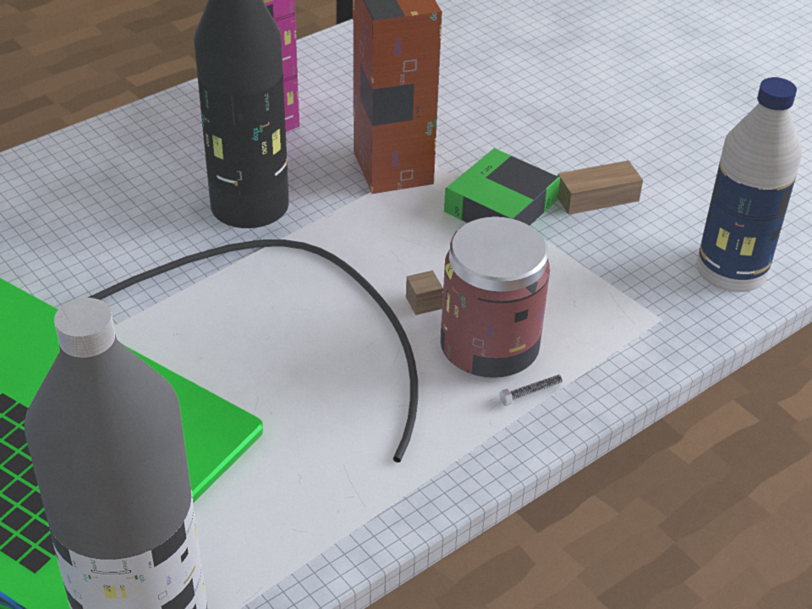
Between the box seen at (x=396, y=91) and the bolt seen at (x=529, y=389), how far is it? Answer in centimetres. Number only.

31.5

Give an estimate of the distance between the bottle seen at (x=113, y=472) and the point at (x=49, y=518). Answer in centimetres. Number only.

7.9

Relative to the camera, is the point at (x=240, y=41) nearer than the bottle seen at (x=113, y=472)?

no

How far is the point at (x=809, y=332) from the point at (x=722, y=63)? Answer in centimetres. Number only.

101.8

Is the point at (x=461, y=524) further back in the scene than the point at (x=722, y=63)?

no

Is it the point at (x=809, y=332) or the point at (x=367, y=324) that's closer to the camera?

point at (x=367, y=324)

